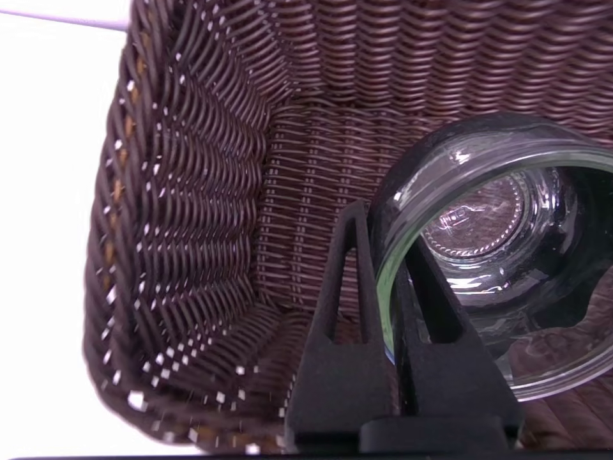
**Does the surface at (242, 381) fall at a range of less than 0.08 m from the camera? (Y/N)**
N

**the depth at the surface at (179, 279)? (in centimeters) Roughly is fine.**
19 cm

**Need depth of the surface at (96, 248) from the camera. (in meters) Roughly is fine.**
0.16 m

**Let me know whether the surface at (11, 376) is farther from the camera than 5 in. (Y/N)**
Y

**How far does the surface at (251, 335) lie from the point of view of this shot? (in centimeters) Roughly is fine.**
21 cm

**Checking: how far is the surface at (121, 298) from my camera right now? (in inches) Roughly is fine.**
6 in

